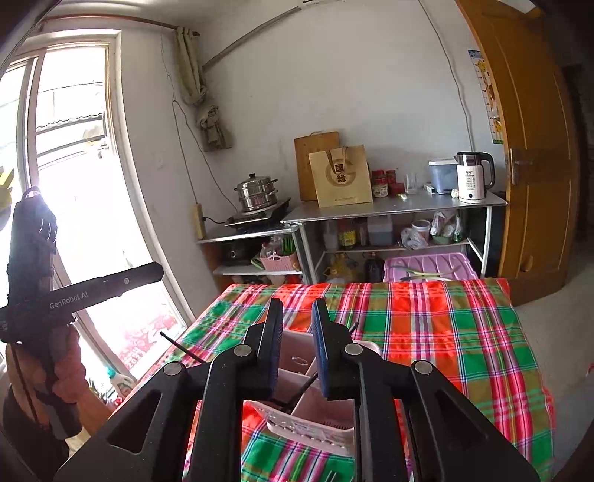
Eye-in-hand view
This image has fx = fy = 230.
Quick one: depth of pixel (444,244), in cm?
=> 119.7
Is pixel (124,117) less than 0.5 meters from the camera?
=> No.
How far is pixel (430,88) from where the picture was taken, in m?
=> 0.972
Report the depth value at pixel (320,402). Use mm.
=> 230
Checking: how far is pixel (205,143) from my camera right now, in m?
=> 1.498
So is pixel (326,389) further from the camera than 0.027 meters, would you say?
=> Yes.
